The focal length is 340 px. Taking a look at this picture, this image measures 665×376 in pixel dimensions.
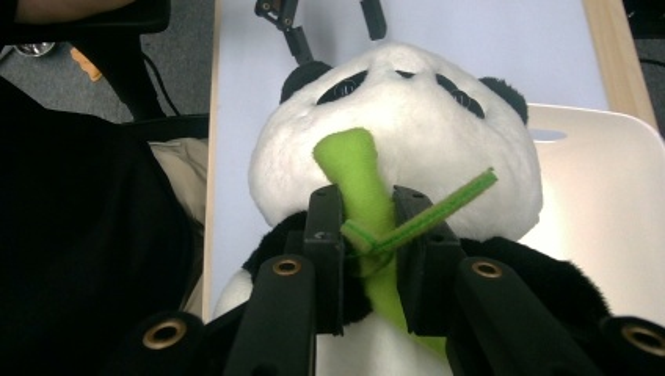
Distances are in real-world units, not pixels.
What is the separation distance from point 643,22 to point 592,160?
1.44 m

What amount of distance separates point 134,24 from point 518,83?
48.8cm

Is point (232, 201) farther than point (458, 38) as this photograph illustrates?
No

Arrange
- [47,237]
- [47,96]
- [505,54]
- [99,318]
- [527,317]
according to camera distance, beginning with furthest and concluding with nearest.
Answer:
1. [47,96]
2. [505,54]
3. [99,318]
4. [47,237]
5. [527,317]

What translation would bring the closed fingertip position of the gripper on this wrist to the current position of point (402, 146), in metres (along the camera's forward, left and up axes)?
(0.005, -0.015, 0.023)

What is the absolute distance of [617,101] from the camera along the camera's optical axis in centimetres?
46.2

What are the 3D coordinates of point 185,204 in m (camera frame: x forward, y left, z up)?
(0.488, 0.209, -0.022)

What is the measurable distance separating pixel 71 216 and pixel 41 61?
1171 mm

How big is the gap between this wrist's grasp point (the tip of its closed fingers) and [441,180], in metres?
0.03

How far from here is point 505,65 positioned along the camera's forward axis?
0.45 metres

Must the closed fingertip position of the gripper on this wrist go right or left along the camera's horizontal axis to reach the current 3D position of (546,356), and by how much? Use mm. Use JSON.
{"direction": "right", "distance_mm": 22}

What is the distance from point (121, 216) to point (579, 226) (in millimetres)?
537

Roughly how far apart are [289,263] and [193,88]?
4.088 ft

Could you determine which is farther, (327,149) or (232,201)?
(232,201)

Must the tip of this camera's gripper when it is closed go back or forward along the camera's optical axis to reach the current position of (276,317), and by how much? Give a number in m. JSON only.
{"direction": "back", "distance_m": 0.056}

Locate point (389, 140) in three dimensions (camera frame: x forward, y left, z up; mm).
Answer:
(117, -20, 17)

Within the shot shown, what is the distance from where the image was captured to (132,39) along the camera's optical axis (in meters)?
0.48

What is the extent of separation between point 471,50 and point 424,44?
6.4cm

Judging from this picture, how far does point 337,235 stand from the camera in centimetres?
7.7

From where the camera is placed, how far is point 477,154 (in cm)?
12.1

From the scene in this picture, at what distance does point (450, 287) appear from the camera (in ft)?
0.25

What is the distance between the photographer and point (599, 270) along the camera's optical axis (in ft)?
1.24

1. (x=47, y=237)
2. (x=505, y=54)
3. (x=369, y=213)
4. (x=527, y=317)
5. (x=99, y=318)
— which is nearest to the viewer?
(x=527, y=317)

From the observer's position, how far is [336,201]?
9.4 centimetres

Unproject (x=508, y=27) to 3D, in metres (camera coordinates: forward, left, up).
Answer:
(0.467, -0.245, 0.224)

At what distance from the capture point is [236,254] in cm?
38.6

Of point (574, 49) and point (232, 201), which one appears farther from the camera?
point (574, 49)
